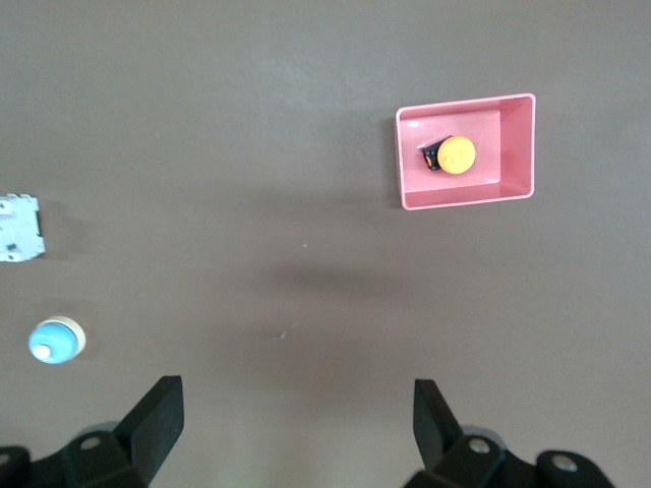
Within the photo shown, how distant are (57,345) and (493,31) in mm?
676

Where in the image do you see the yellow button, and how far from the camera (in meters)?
(457, 155), 0.408 meters

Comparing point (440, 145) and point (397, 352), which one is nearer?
point (440, 145)

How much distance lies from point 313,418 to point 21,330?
0.436 meters

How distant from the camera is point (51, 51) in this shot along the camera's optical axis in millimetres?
460

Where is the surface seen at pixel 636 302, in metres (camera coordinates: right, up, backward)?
(0.422, -0.078, -0.533)

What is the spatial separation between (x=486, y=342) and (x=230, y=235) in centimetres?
38.2

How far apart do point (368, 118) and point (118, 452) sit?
1.447 ft

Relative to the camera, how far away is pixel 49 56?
0.462 meters

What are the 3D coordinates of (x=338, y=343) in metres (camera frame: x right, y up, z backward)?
(0.014, -0.137, -0.553)

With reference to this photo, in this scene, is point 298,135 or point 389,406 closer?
point 298,135

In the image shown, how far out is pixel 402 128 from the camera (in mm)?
478

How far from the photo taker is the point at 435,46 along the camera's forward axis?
1.497ft

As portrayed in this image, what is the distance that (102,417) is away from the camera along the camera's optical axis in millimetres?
589

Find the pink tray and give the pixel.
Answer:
(406,187)

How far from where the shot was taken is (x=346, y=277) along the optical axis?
20.80 inches

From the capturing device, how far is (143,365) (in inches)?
22.25

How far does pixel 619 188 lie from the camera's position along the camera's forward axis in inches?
19.52

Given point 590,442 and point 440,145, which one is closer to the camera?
point 440,145
